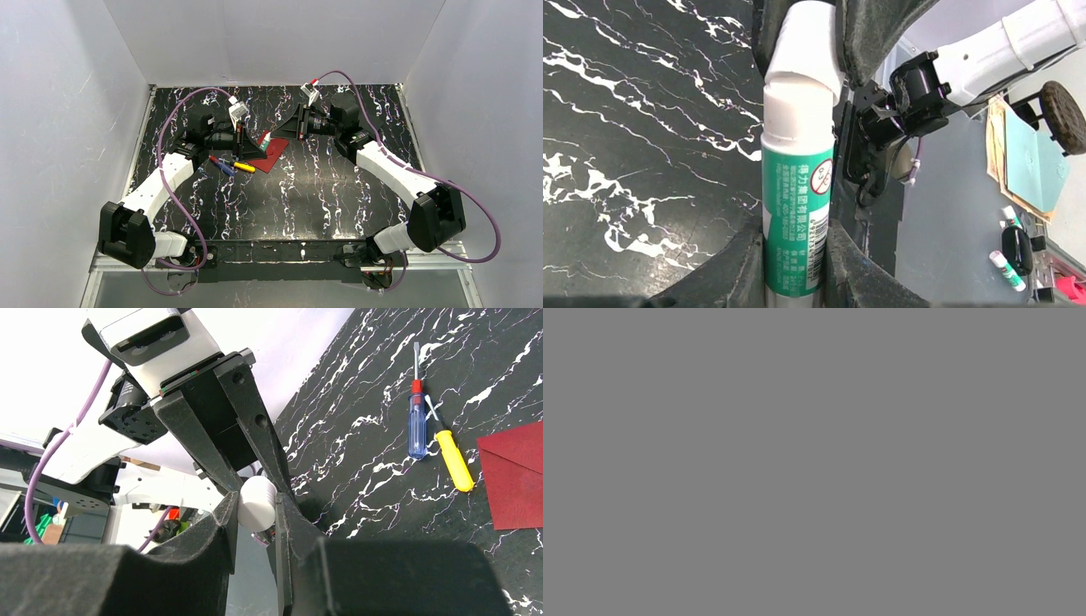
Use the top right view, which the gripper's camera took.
**Question:** Estimate the distance between the camera and the glue stick seen at (795, 196). No need to be exact.
**Answer:** around 0.11 m

**Question:** Give me the depth of pixel (922, 153). No need to be exact.
**Answer:** around 0.69 m

**Question:** From the camera's viewpoint, is pixel (758, 116) closer in than pixel (1078, 66)? True or false?
**Answer:** true

**Question:** What's the z-distance of pixel (916, 284) from the camera? No need to be exact.
**Answer:** around 0.55 m

**Question:** Could you estimate how far pixel (614, 101) is from the camera? No need to be exact.
**Answer:** around 0.38 m

**Question:** Which is nearer to the camera, would you say: pixel (591, 25) or pixel (880, 116)?
**Answer:** pixel (591, 25)

